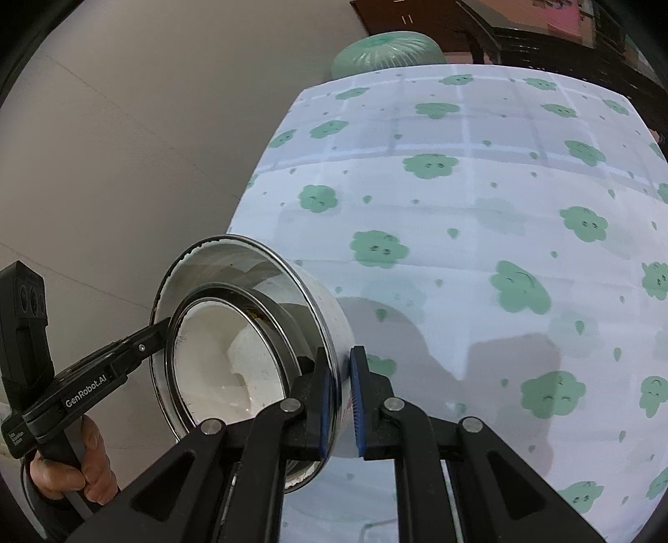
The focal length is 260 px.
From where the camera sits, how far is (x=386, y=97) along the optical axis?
1.143 feet

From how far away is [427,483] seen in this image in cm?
4.4

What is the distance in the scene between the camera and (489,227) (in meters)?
0.222

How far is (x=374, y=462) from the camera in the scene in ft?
0.661

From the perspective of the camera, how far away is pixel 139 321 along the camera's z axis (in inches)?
18.45

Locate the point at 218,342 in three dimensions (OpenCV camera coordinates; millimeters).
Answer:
(-82, 38, 161)

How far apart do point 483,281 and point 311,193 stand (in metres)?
0.249

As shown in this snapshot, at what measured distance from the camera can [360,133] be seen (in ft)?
1.120

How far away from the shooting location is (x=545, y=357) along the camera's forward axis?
0.164m

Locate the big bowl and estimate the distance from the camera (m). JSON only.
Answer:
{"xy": [322, 305], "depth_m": 0.113}

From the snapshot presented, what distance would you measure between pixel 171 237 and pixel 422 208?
57.8 centimetres

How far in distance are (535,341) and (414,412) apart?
0.596 ft

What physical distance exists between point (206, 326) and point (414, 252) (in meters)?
0.201

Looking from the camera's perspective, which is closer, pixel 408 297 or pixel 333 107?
pixel 408 297

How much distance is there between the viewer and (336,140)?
35.8cm

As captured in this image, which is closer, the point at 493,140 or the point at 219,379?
the point at 219,379

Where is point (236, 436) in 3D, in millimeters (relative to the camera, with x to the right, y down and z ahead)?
(-31, 47, 66)

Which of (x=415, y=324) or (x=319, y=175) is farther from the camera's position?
(x=319, y=175)
